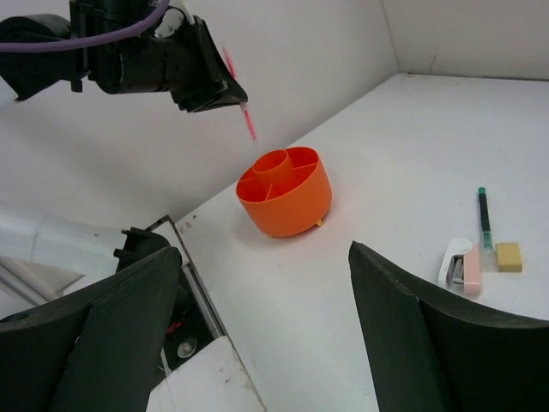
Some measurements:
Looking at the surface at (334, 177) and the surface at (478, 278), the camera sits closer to the surface at (478, 278).
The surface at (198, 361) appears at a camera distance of 0.445 m.
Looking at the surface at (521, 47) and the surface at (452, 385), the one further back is the surface at (521, 47).
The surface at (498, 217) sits 0.423 m from the camera.
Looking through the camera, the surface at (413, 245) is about 0.445 m away.
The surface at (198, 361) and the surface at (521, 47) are 0.777 m apart.
